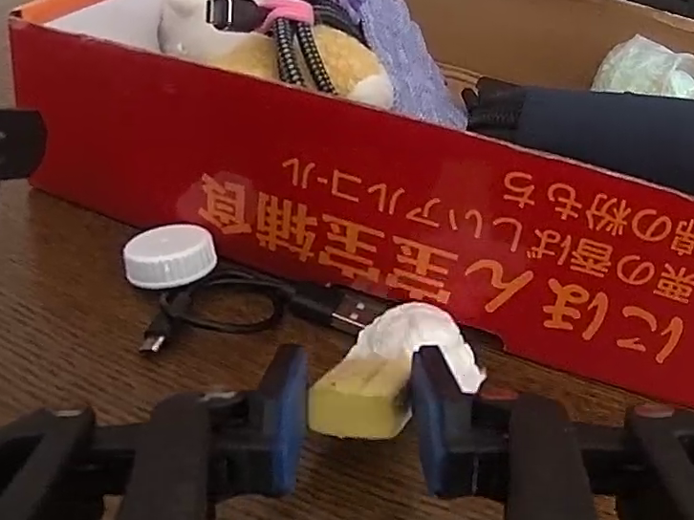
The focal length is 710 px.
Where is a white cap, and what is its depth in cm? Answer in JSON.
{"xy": [174, 255], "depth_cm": 21.5}
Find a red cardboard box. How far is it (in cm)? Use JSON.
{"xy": [636, 286], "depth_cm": 18.4}
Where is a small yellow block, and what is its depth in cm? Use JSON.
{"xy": [359, 398], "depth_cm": 12.8}
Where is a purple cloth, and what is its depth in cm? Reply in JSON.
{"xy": [392, 18], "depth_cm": 32.2}
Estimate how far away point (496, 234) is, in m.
0.19
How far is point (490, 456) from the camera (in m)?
0.09
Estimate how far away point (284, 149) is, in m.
0.21
